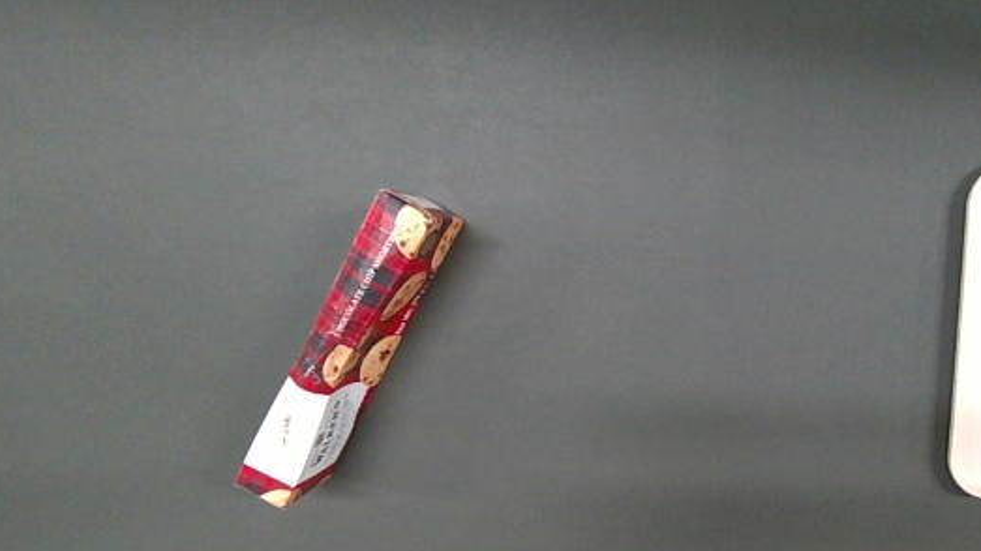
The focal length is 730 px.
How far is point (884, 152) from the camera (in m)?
0.525
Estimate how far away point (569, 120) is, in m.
0.516
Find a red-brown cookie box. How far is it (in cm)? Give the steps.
Location: (407, 235)
Edges: (267, 499), (426, 199)
Span in the image = sqrt((426 - 267)^2 + (499 - 199)^2) = 340 px
Actual span ≈ 22.7 cm
Distance from the camera = focal length * actual span / span in the image = 730 * 22.7 / 340 = 48.7 cm
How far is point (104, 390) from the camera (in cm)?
54.0
